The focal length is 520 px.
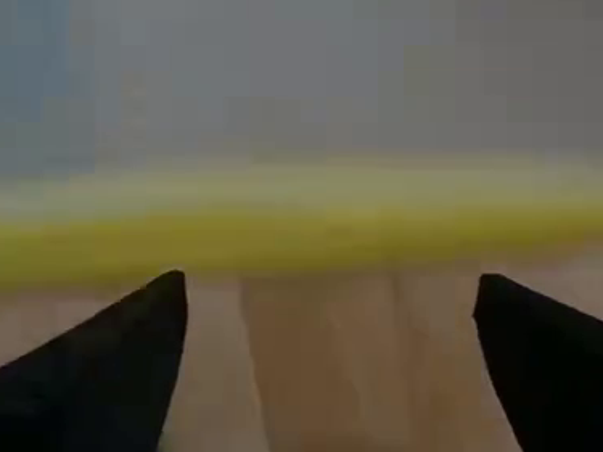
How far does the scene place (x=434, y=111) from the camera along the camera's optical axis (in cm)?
16.8

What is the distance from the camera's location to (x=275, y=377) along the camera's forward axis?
15.4cm

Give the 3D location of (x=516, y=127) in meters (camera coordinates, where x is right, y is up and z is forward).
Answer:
(0.068, 0.031, 0.168)

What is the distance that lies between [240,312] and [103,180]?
0.06 m

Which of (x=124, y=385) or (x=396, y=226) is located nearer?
(x=124, y=385)

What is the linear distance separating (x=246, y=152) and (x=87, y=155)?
50mm

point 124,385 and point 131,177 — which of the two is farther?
point 131,177

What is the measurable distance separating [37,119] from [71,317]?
63 millimetres

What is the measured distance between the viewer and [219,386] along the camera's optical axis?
0.15 metres

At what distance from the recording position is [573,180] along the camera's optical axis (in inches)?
6.54

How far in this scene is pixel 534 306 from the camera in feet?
0.30

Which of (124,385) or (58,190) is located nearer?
(124,385)

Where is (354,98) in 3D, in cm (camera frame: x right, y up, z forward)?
(1.7, 4.1, 16.7)

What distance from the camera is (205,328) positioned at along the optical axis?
0.15m

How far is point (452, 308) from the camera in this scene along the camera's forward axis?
0.522 feet

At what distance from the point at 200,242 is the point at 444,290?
2.98 inches

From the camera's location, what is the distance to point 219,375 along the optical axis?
0.15 metres

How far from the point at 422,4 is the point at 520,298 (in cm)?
11.7

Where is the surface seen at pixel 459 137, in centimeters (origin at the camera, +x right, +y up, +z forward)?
(5.0, 2.8, 16.7)

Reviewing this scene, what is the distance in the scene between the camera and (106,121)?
0.533 ft

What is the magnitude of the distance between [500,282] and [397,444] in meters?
0.07
